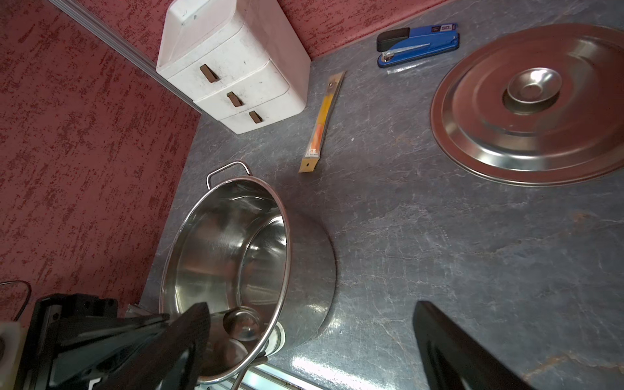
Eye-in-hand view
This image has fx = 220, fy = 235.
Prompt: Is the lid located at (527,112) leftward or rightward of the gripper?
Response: Right, judging by the image.

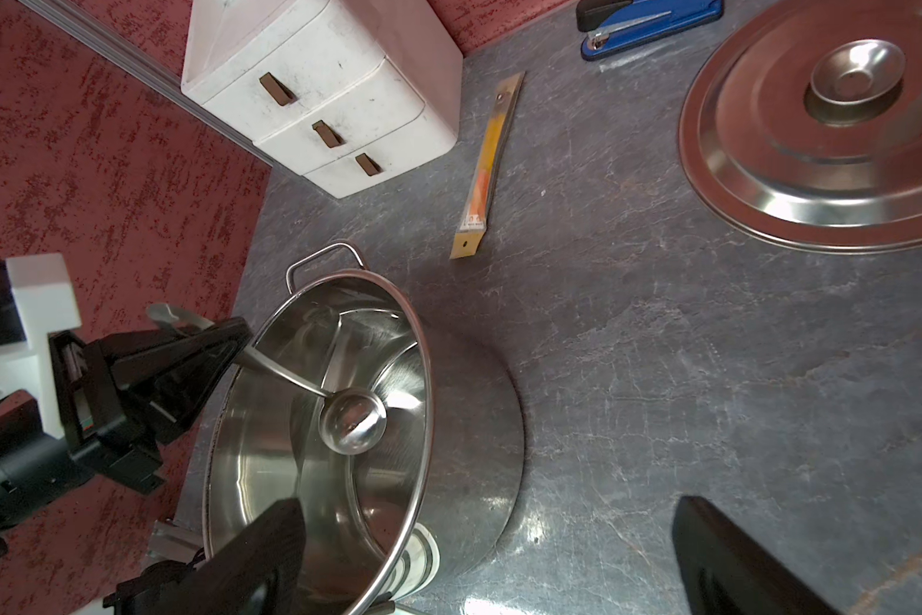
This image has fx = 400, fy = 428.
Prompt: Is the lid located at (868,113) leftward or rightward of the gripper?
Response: Right, judging by the image.

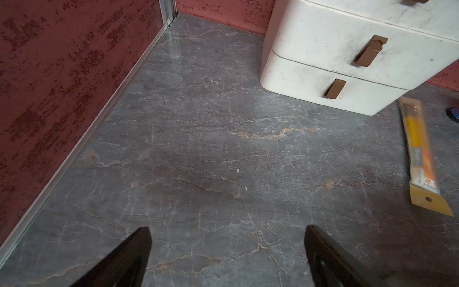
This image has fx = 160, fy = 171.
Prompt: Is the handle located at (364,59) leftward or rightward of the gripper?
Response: Right, judging by the image.

